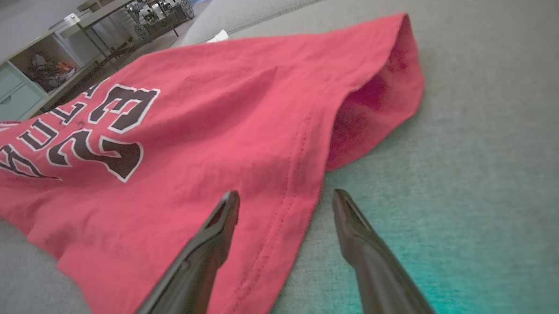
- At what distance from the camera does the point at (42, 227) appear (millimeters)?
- ~170 mm
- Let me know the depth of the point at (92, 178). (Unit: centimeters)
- ~17.5 cm
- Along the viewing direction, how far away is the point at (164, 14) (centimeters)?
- ~220.3 cm
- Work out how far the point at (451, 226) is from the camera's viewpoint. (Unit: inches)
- ~3.6 in
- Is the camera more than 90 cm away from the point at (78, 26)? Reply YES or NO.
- YES
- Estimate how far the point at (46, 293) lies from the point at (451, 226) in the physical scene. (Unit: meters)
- ~0.238 m
